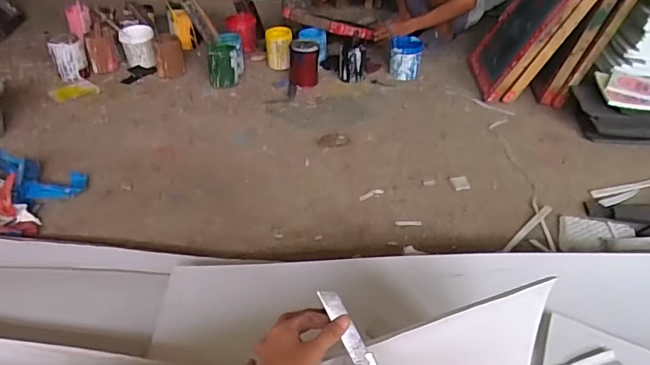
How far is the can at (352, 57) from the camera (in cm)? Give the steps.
Opposite edges: (356, 36), (348, 82)
Physical size ≈ 16.7 cm
Size in pixels = √((356 − 348)² + (82 − 36)²) = 47 px
Focal length ≈ 490 px
Depth = focal length × physical size ÷ size in pixels = 490 × 16.7 ÷ 47 = 174.1 cm
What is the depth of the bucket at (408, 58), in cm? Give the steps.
Opposite edges: (406, 35), (406, 81)
Physical size ≈ 16.5 cm
Size in pixels = 81 − 35 = 46 px
Depth = focal length × physical size ÷ size in pixels = 490 × 16.5 ÷ 46 = 175.8 cm
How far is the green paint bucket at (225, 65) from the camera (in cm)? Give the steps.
Opposite edges: (223, 43), (223, 88)
Physical size ≈ 16.0 cm
Size in pixels = 88 − 43 = 45 px
Depth = focal length × physical size ÷ size in pixels = 490 × 16.0 ÷ 45 = 174.2 cm
